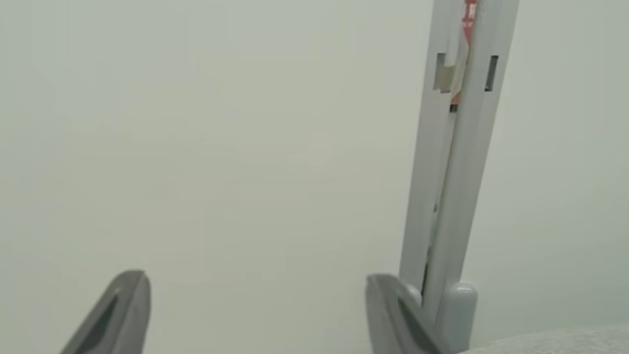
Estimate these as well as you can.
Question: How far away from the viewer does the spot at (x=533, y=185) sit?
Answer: The spot at (x=533, y=185) sits 640 millimeters from the camera.

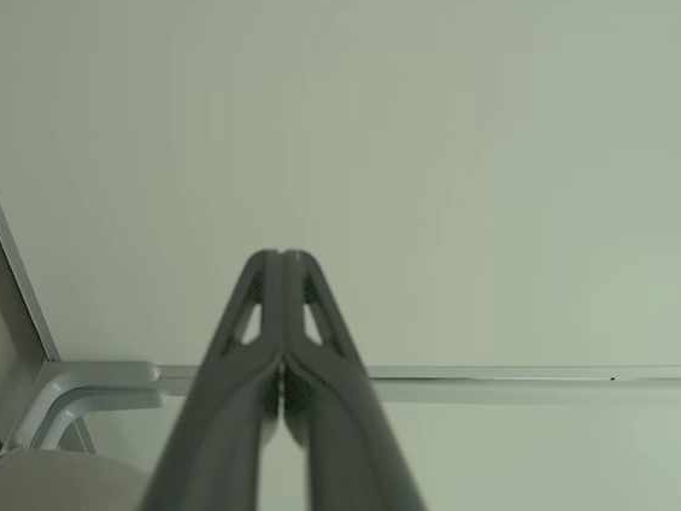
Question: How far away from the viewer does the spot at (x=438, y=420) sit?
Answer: The spot at (x=438, y=420) sits 996 millimeters from the camera.

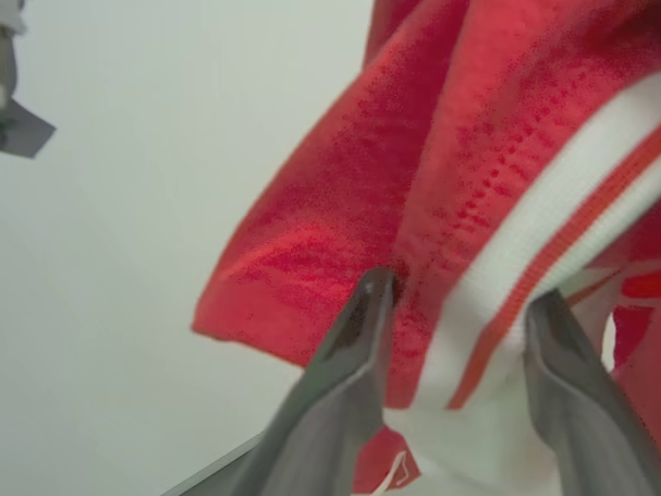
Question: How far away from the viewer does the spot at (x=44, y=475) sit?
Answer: The spot at (x=44, y=475) sits 617 millimeters from the camera.

